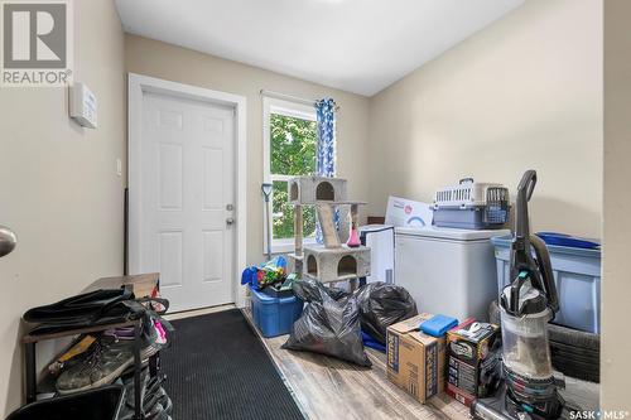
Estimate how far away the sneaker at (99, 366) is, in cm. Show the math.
Edge pixels: (65, 393), (127, 341)
Physical span across the view: about 30.3 cm
Apparent span = sqrt((127 - 65)^2 + (393 - 341)^2) = 81 px
Focal length: about 260 px
Depth = focal length * physical span / apparent span = 260 * 30.3 / 81 = 97.3 cm
